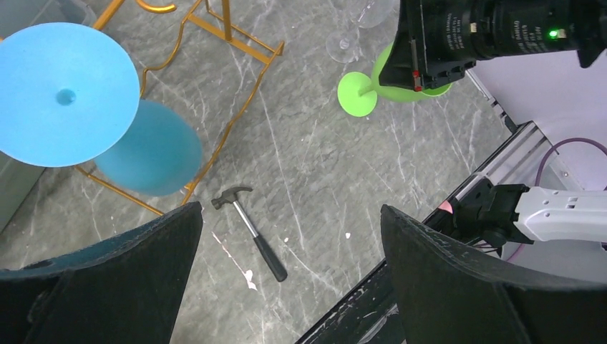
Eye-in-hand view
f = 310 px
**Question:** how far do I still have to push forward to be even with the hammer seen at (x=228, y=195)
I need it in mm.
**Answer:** 197 millimetres

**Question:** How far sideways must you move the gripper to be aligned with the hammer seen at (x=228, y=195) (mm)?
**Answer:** Left 111 millimetres

